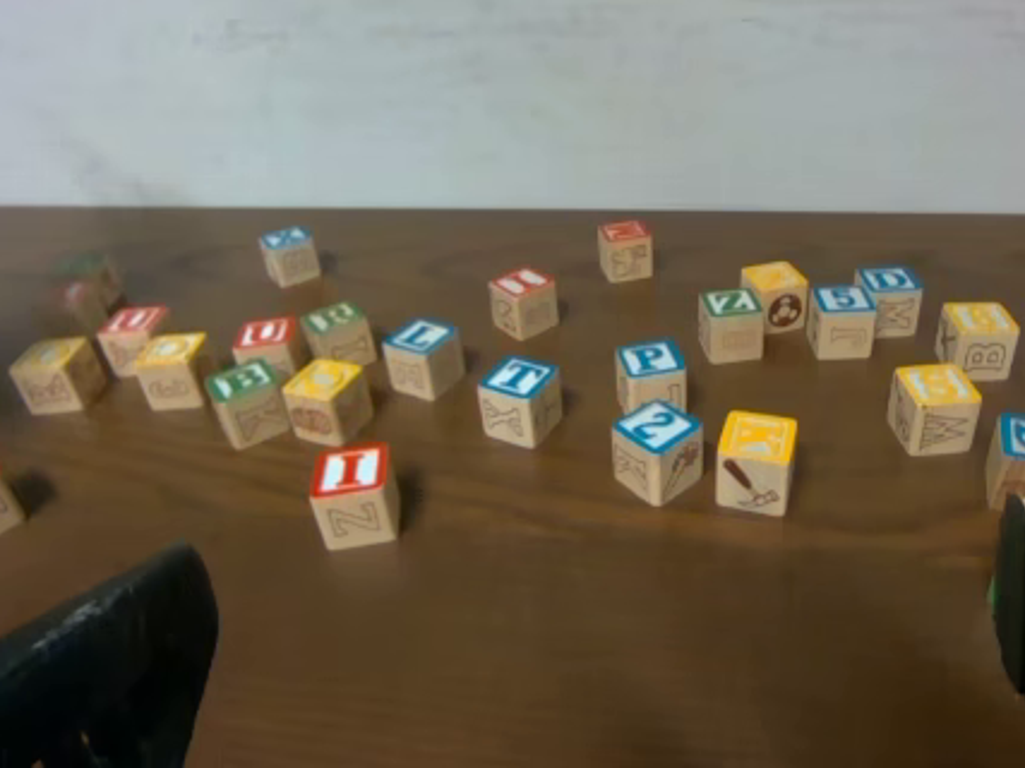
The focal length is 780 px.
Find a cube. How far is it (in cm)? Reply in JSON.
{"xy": [934, 397], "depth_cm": 35.2}
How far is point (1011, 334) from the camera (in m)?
0.396
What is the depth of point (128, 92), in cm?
64.6
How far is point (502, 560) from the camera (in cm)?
32.1
